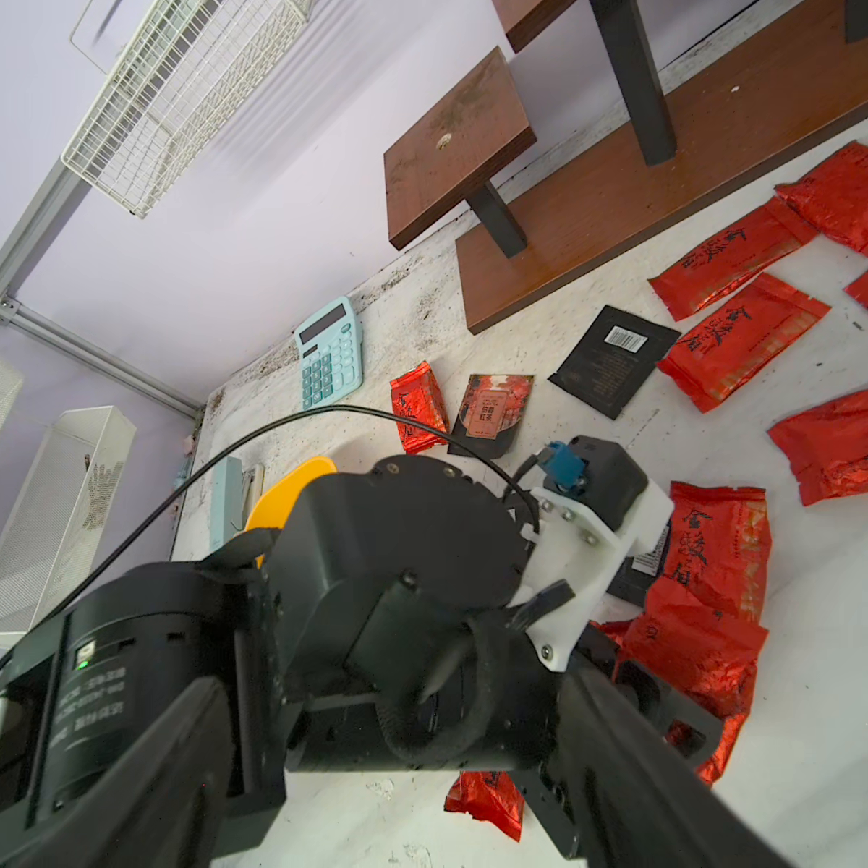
(1) From the middle of the image, which direction, left or right, should a sideways sweep go so that it reaches the border having never met the red sachet at (768, 315)?
Solution: left
(2) To centre the red sachet at (768, 315) by extending the frame, which side should I extend, left or right?
Solution: right
